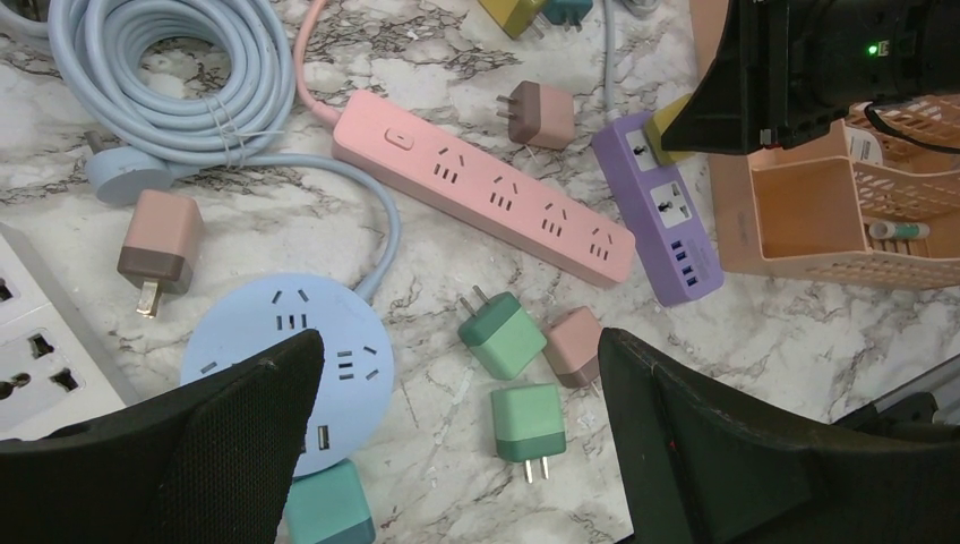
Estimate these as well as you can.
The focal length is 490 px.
Do we move right or left to line up with the purple power strip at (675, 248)? Answer: Right, judging by the image.
Does the TCP fall short of the purple power strip after 10 cm along its heading? Answer: yes
What is the remaining forward travel for the fingers to reach the round blue socket hub? Answer: About 8.1 cm along the axis.
Which way, and how far, should the hand shift sideways to be centered on the yellow plug at (668, 158)? Answer: Roughly 15.7 cm to the right.
